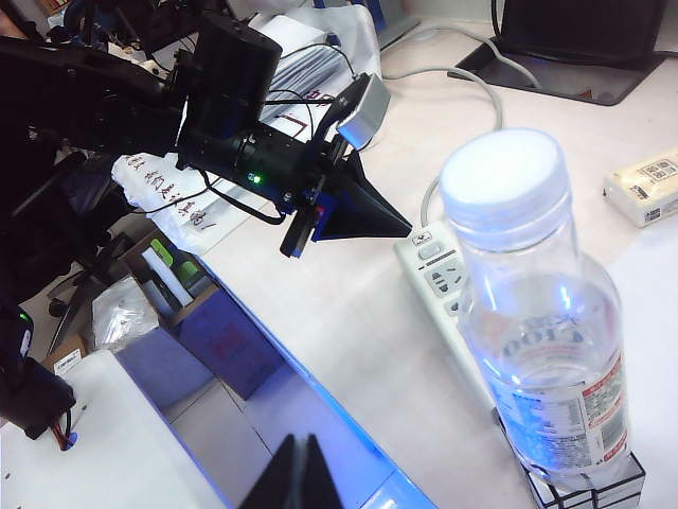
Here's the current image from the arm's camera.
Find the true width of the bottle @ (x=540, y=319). Close to 6.1cm.
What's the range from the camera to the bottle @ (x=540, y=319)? 17.9cm from the camera.
